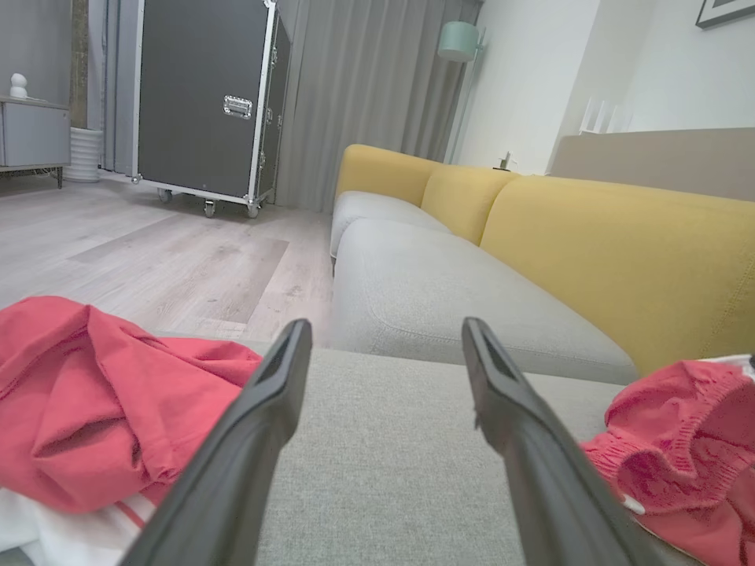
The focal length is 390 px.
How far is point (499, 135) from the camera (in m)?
2.42
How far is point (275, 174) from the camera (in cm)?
321.2
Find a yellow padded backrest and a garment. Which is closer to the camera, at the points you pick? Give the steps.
Yellow padded backrest: pixel (703, 276), depth ≈ 69.7 cm
Garment: pixel (85, 402), depth ≈ 19.2 cm
Comparison: 19.2 < 69.7
Closer to the camera: garment
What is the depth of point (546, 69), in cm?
196.6
